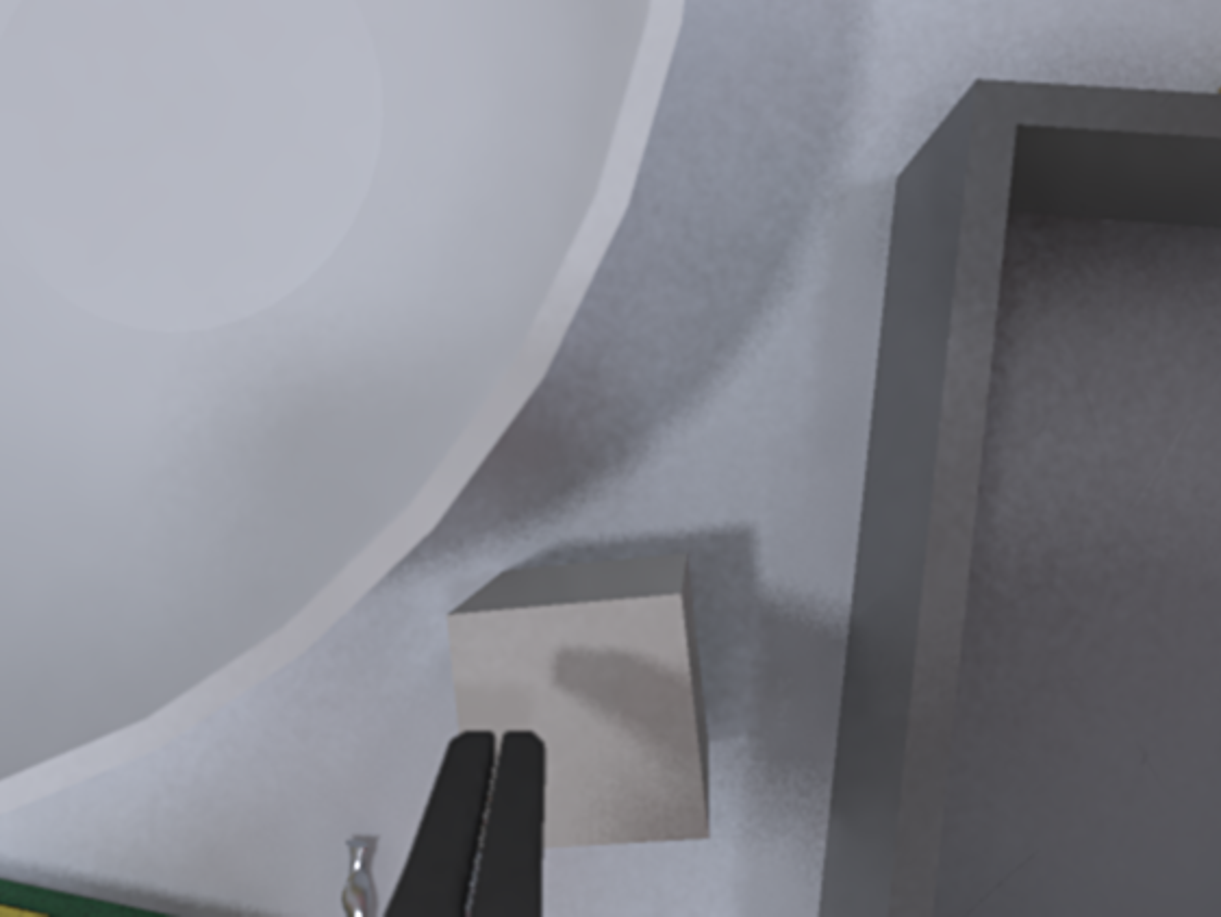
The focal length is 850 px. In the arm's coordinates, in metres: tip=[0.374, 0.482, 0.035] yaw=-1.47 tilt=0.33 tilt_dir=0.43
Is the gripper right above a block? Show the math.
Block: pixel (594, 692)
Where the gripper would land: (536, 686)
Offset right in the image ≈ 0.008 m
Offset up in the image ≈ -0.001 m
Image right, in the arm's axes = (cos(yaw), sin(yaw)) = (cos(-1.47), sin(-1.47)) = (0.101, -0.995)
Image up, in the arm's axes = (-sin(yaw), cos(yaw)) = (0.995, 0.101)
Move = offset right × image right + offset up × image up = 0.008 × (0.101, -0.995) + (-0.001) × (0.995, 0.101) = (0.000, -0.008) m
Target = tip + move = (0.374, 0.482) + (0.000, -0.008) = (0.374, 0.474) m
Length of the move = √(0.000² + (-0.008)²) = 0.008 m
Lined up (within 0.02 m)? 0.008 < 0.02, so yes
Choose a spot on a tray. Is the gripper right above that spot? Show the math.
Tray: pixel (1085, 520)
Where the gripper would land: (536, 686)
Offset right in the image ≈ 0.085 m
Offset up in the image ≈ 0.021 m
Image right, in the arm's axes = (cos(yaw), sin(yaw)) = (cos(-1.47), sin(-1.47)) = (0.101, -0.995)
Image up, in the arm's axes = (-sin(yaw), cos(yaw)) = (0.995, 0.101)
Move = offset right × image right + offset up × image up = 0.085 × (0.101, -0.995) + 0.021 × (0.995, 0.101) = (0.029, -0.082) m
Target = tip + move = (0.374, 0.482) + (0.029, -0.082) = (0.403, 0.400) m
Length of the move = √(0.029² + (-0.082)²) = 0.087 m
Lined up (within 0.02 m)? 0.087 ≥ 0.02, so no
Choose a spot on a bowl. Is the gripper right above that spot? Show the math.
Bowl: pixel (240, 261)
Where the gripper would land: (536, 686)
Offset right in the image ≈ -0.062 m
Offset up in the image ≈ 0.065 m
Image right, in the arm's axes = (cos(yaw), sin(yaw)) = (cos(-1.47), sin(-1.47)) = (0.101, -0.995)
Image up, in the arm's axes = (-sin(yaw), cos(yaw)) = (0.995, 0.101)
Move = offset right × image right + offset up × image up = -0.062 × (0.101, -0.995) + 0.065 × (0.995, 0.101) = (0.058, 0.068) m
Target = tip + move = (0.374, 0.482) + (0.058, 0.068) = (0.432, 0.550) m
Length of the move = √(0.058² + 0.068²) = 0.089 m
Lined up (within 0.02 m)? 0.089 ≥ 0.02, so no
